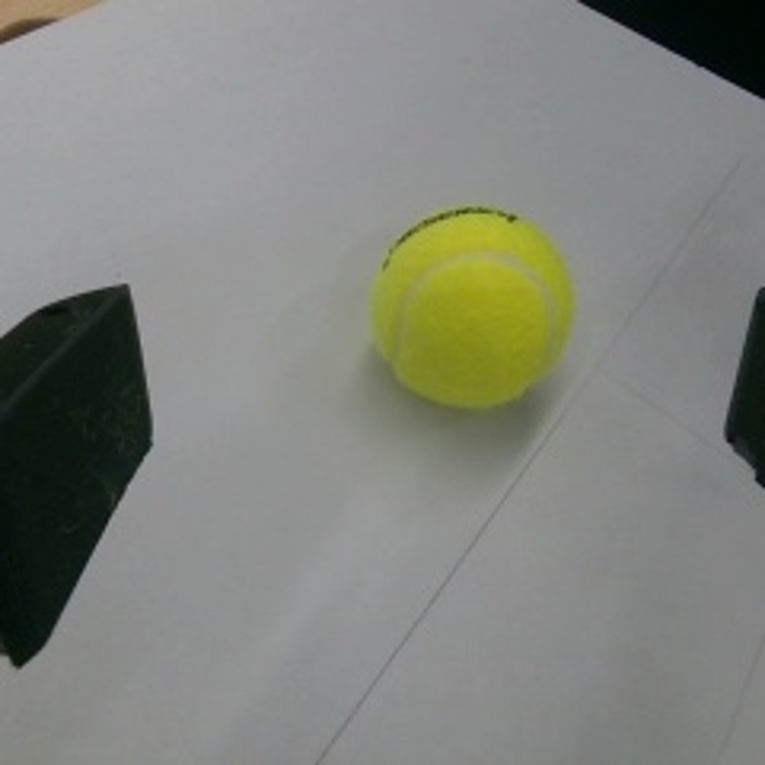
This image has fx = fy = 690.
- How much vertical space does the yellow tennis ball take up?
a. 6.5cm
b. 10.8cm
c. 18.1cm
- a.
